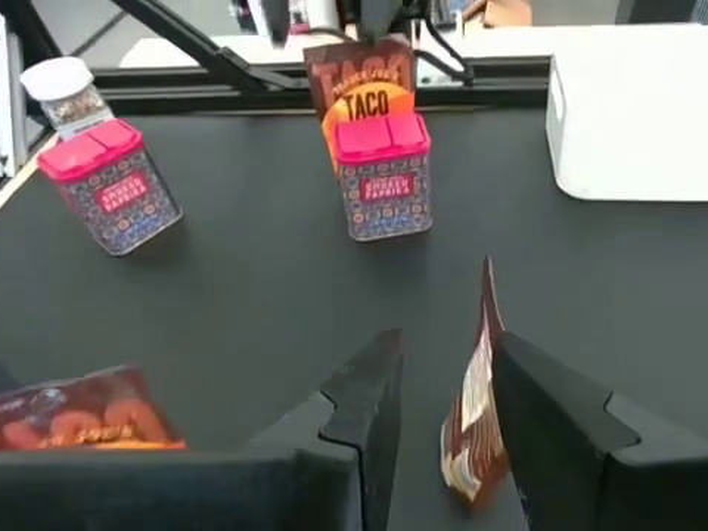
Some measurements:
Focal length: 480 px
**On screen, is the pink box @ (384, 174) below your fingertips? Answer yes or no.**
no

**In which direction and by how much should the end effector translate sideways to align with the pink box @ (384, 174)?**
2.4 centimeters to the left

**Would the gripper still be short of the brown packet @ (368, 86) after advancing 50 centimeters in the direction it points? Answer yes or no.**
no

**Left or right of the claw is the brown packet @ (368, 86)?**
left

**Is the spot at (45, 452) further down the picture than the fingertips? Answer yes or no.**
yes

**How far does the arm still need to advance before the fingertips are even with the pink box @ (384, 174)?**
24.2 centimeters

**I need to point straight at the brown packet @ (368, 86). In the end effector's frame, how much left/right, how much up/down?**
3.7 centimeters to the left / 5.6 centimeters up

